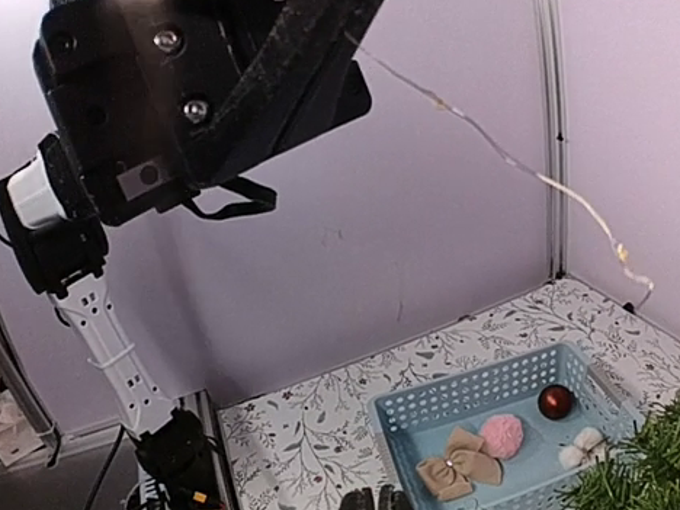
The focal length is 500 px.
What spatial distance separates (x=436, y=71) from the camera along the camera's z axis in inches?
29.45

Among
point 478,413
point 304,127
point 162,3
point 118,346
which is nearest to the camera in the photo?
point 162,3

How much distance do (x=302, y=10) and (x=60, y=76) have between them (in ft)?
0.258

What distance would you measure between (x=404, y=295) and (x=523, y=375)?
0.298 metres

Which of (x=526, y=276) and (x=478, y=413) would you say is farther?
(x=526, y=276)

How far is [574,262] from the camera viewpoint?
3.034ft

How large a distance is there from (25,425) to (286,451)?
47.2cm

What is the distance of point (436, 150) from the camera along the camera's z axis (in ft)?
2.622

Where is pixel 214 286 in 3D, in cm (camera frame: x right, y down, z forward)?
(-19.7, 5.0, 75.8)

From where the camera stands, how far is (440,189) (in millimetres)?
828

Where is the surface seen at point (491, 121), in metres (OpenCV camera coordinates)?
(0.262, -0.233, 0.812)

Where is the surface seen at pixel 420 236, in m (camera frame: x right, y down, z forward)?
(0.139, -0.033, 0.847)

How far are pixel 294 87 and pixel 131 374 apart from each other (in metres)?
0.489

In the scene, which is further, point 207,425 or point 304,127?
point 207,425

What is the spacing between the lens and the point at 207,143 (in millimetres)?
121

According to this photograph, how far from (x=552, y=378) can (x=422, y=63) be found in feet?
1.699

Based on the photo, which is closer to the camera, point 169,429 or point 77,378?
point 169,429

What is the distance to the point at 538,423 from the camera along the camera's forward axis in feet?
1.971

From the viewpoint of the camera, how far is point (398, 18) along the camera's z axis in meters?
0.695

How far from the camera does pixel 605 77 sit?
2.289 feet

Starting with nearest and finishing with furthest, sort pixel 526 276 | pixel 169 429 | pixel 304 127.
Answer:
pixel 304 127 < pixel 169 429 < pixel 526 276

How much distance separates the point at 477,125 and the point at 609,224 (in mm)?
299

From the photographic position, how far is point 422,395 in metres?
0.619
